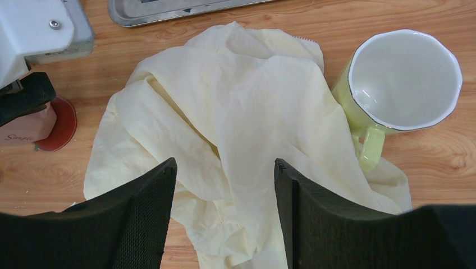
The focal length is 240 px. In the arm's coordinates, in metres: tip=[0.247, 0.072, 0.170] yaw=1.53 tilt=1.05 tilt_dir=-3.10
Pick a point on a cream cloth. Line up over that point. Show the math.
Cream cloth: at (227, 96)
Going straight down, the gripper lands at: (238, 167)
Gap right in the picture ≈ -0.011 m
Gap up in the picture ≈ 0.065 m
Picture right, in the arm's axes = (cos(yaw), sin(yaw)) = (cos(1.53), sin(1.53)) = (0.041, 0.999)
Picture up, in the arm's axes = (-sin(yaw), cos(yaw)) = (-0.999, 0.041)
Move = gap right × picture right + gap up × picture up = -0.011 × (0.041, 0.999) + 0.065 × (-0.999, 0.041) = (-0.065, -0.008) m
New position = tip + move = (0.247, 0.072) + (-0.065, -0.008) = (0.182, 0.064) m
Distance to move = √((-0.065)² + (-0.008)²) = 0.065 m
Lined up before the move (within 0.02 m)? 0.065 ≥ 0.02, so no
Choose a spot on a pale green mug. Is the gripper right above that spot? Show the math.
Pale green mug: at (397, 87)
Going straight down, the gripper lands at: (238, 167)
Gap right in the picture ≈ 0.165 m
Gap up in the picture ≈ 0.087 m
Picture right, in the arm's axes = (cos(yaw), sin(yaw)) = (cos(1.53), sin(1.53)) = (0.041, 0.999)
Picture up, in the arm's axes = (-sin(yaw), cos(yaw)) = (-0.999, 0.041)
Move = gap right × picture right + gap up × picture up = 0.165 × (0.041, 0.999) + 0.087 × (-0.999, 0.041) = (-0.080, 0.168) m
New position = tip + move = (0.247, 0.072) + (-0.080, 0.168) = (0.167, 0.240) m
Distance to move = √((-0.080)² + 0.168²) = 0.186 m
Lined up (within 0.02 m)? 0.186 ≥ 0.02, so no
